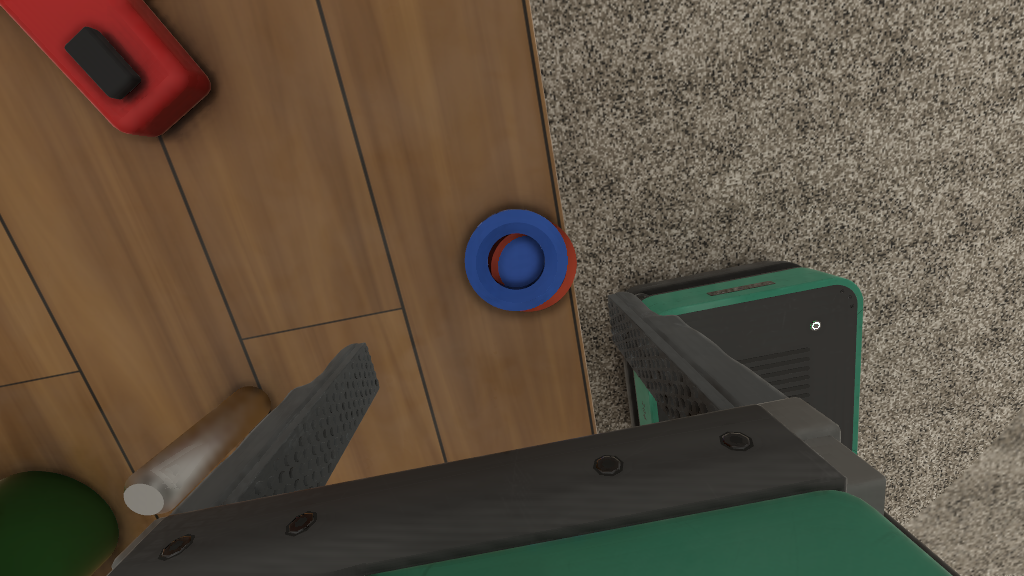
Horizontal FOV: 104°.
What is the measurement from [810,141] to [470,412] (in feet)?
3.688

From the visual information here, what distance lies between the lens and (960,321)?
1.127 m

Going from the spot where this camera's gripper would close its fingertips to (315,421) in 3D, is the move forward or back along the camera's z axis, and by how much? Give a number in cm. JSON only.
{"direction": "back", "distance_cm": 5.6}

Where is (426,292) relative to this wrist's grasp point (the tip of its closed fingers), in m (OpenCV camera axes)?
(-0.051, -0.022, 0.100)

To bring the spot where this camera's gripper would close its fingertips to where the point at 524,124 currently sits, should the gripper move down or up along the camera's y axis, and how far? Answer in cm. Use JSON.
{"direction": "up", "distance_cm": 13.0}

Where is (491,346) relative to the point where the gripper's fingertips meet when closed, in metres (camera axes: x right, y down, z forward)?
(-0.006, 0.018, 0.112)

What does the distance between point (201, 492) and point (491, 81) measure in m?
0.244

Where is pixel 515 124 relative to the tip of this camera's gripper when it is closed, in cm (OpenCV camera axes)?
(1.2, -13.0, 7.3)

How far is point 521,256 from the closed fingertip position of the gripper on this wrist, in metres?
0.098

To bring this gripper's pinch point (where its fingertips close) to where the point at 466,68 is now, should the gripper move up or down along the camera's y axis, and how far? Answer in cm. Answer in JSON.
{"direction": "up", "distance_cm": 16.1}

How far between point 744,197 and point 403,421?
1.035 m

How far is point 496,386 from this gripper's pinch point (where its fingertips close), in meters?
0.131

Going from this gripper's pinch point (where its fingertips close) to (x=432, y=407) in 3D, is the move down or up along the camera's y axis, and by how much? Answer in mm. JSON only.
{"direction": "down", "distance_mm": 67}

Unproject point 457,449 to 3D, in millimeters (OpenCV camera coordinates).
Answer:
(-43, 128, 317)

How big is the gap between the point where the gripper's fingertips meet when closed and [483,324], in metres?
0.108

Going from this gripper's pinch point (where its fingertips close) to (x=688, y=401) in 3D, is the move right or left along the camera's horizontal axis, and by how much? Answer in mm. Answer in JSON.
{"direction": "right", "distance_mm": 56}

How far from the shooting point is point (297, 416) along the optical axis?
0.408 ft

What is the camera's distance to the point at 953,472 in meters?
1.261

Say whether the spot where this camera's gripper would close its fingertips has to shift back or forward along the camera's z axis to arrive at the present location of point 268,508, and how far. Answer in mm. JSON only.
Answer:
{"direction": "back", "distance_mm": 114}

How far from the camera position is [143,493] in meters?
0.208
